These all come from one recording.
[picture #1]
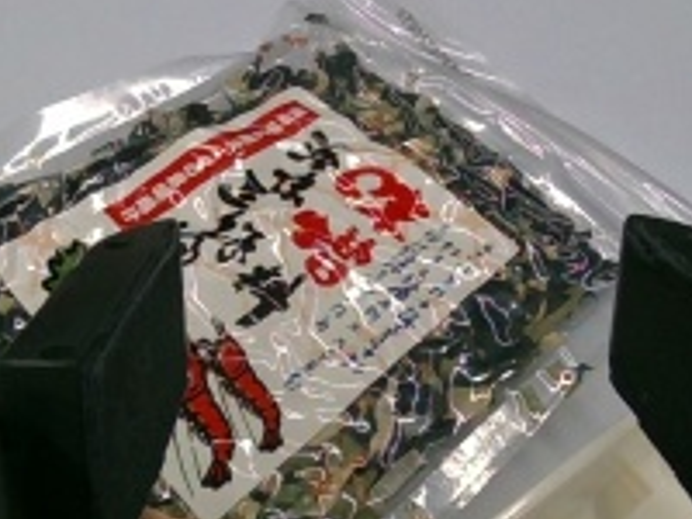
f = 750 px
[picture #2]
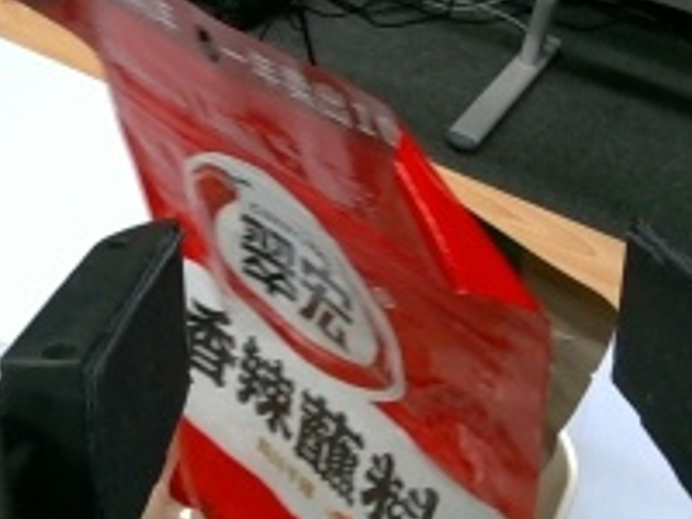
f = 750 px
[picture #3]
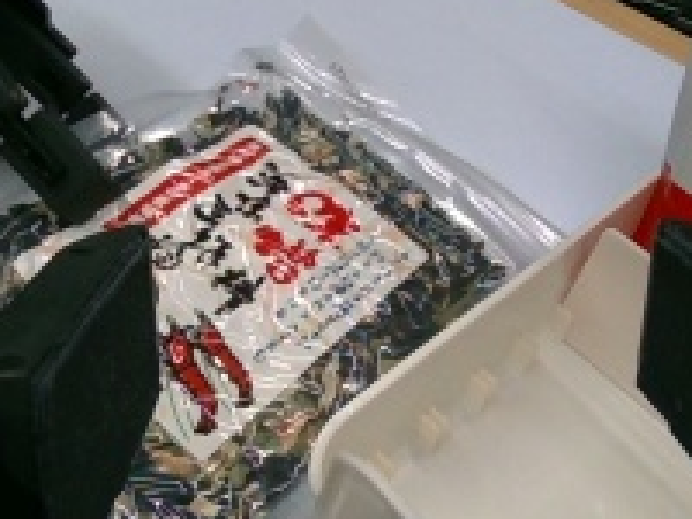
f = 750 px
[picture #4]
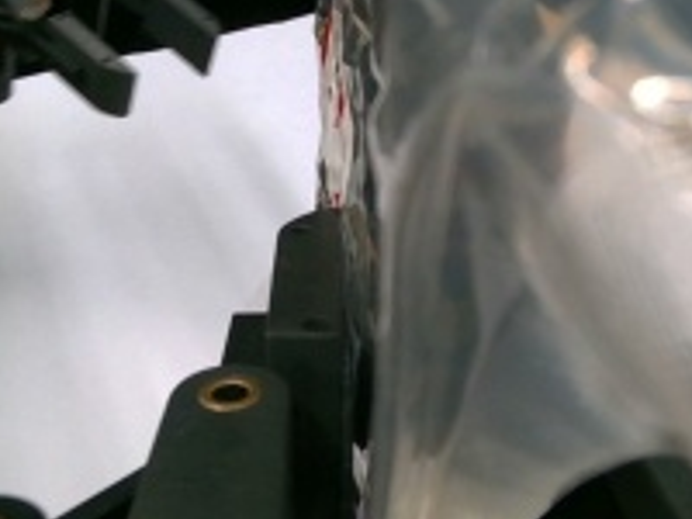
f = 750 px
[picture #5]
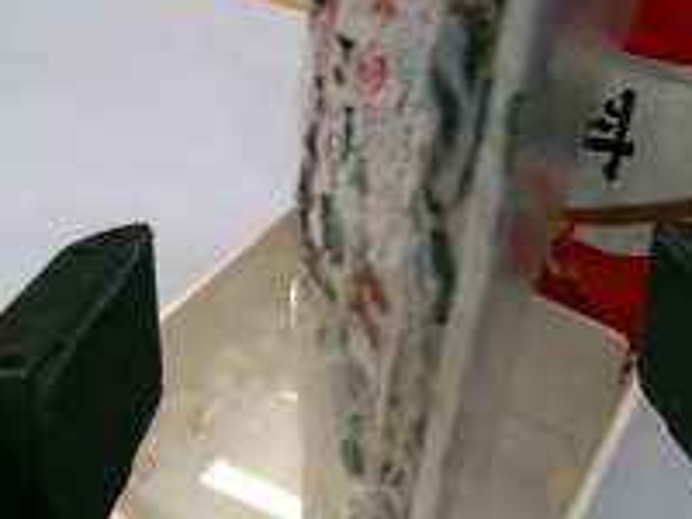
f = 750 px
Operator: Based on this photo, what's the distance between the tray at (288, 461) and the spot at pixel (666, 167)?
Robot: 15.9 cm.
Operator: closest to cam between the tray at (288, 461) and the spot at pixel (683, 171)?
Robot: The spot at pixel (683, 171).
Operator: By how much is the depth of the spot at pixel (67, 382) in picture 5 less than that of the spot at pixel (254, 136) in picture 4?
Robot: 48.3 cm.
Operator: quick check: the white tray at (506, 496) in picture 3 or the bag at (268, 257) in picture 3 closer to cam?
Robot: The white tray.
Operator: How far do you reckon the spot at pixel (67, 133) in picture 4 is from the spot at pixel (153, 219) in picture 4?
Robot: 12.3 cm.
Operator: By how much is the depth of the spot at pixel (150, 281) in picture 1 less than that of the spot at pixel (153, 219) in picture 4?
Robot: 40.4 cm.
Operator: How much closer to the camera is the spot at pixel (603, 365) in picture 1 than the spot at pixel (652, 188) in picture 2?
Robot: 134.6 cm.
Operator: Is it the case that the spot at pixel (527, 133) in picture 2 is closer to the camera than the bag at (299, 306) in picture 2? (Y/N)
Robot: N.
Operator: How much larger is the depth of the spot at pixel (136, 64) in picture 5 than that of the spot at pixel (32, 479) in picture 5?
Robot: 41.4 cm.
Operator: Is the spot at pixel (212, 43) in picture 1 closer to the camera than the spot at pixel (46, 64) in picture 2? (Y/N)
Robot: Y.
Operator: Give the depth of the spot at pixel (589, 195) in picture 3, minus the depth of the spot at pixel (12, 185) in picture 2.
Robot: -6.6 cm.
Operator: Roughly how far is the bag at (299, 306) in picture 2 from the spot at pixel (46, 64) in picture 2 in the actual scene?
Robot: 39.4 cm.
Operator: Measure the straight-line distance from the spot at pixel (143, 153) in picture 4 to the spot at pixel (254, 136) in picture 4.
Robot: 8.1 cm.
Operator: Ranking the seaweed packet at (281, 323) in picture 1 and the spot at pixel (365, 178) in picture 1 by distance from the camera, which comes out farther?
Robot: The spot at pixel (365, 178) in picture 1.
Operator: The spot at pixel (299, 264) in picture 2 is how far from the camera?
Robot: 18.5 cm.
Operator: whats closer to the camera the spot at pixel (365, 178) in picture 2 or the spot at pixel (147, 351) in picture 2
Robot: The spot at pixel (147, 351) in picture 2.
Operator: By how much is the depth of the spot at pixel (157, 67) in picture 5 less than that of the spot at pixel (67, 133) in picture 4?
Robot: 7.2 cm.
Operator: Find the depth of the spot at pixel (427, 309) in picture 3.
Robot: 28.9 cm.
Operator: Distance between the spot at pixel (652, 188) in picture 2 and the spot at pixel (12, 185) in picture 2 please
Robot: 140.7 cm.
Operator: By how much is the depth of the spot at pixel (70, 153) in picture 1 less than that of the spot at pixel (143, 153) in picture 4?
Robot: 29.6 cm.
